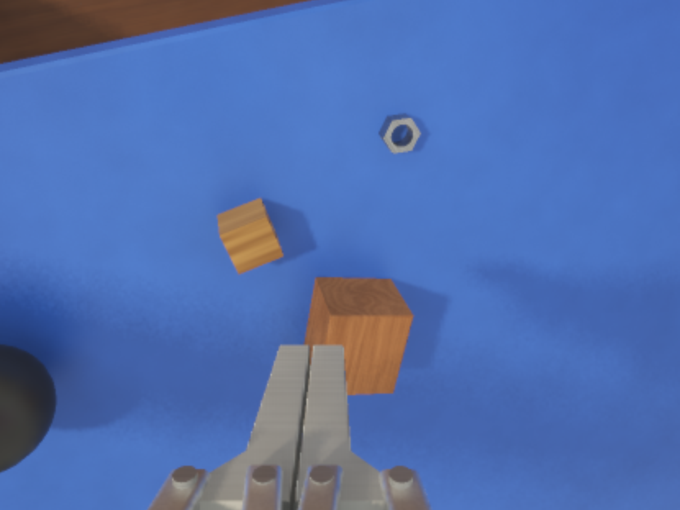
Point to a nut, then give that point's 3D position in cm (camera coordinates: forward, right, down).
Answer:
(408, 136), at (26.5, 3.3, -5.7)

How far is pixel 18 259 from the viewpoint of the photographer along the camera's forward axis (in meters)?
0.254

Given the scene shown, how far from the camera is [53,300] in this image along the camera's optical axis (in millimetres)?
267

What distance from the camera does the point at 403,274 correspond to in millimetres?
308

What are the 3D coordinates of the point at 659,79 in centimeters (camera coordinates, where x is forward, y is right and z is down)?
(28.7, 16.9, -9.3)

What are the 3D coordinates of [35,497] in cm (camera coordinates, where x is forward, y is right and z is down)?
(32.0, -16.8, 13.3)

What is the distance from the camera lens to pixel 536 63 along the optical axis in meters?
0.266

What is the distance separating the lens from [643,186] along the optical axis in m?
0.319

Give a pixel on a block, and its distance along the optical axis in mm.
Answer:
[361, 328], 270 mm

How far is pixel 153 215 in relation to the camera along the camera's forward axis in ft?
0.847

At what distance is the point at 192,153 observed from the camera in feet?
0.816

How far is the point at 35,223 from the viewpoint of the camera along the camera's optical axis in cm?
24.8

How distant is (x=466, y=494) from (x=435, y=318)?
16.6cm
